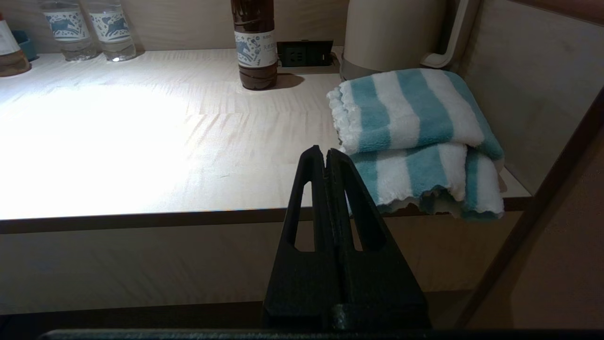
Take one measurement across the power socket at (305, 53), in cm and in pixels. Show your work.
Physical span ≈ 5.2 cm
Endpoints: (305, 40), (305, 66)
Span in pixels = 66 - 40 = 26 px
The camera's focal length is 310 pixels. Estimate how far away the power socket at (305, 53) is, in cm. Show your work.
Depth = focal length × physical span / span in pixels = 310 × 5.2 / 26 = 62.0 cm
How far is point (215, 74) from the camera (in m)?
0.570
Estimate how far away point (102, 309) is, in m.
0.382
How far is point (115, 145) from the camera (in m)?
0.385
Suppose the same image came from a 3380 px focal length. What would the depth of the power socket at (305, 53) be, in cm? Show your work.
Depth = focal length × physical span / span in pixels = 3380 × 5.2 / 26 = 676.0 cm
